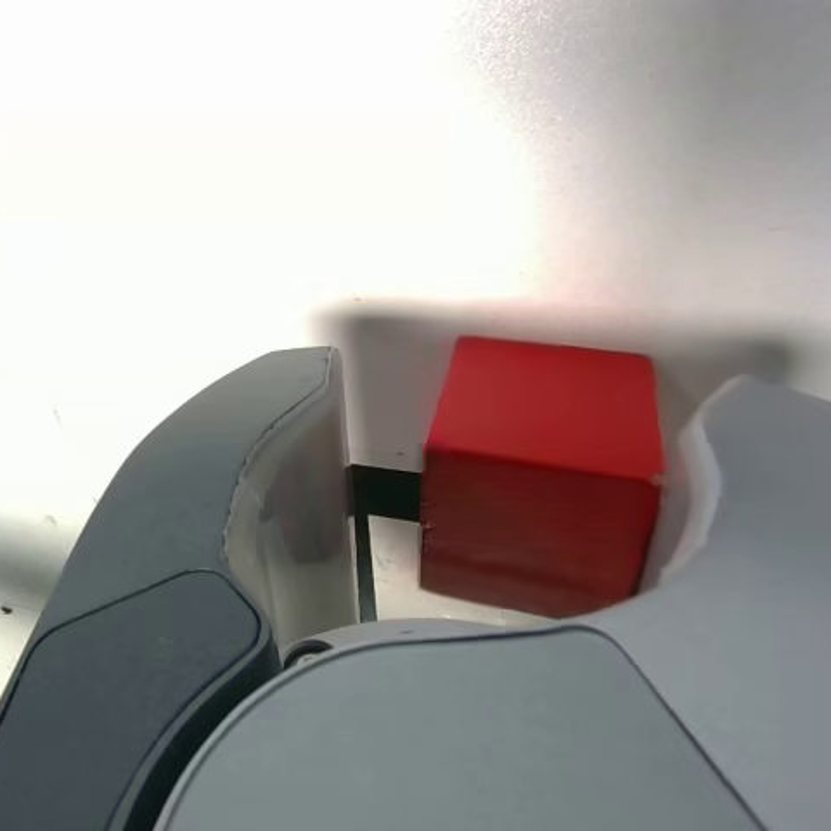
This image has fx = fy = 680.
Set the gripper width for the red cube: how wide is it?
3.8 cm
Okay, and how long is the red cube?
5.3 cm
i need the depth for the red cube
11.2 cm
